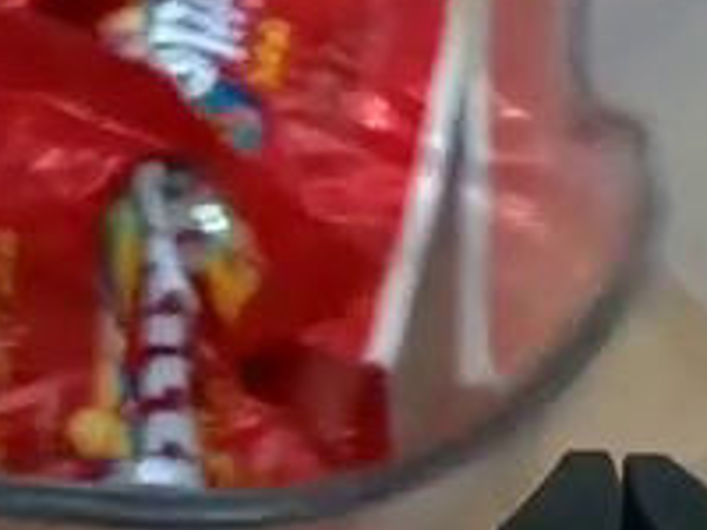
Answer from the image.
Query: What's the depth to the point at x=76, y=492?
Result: Maybe 13.5 cm.
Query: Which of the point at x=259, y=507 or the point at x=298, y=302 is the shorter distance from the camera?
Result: Should be the point at x=259, y=507.
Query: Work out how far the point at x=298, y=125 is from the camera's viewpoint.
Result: 17.5 cm or so.
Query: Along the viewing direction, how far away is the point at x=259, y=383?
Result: It's about 16.0 cm away.
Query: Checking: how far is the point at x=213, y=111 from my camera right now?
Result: About 17.1 cm.
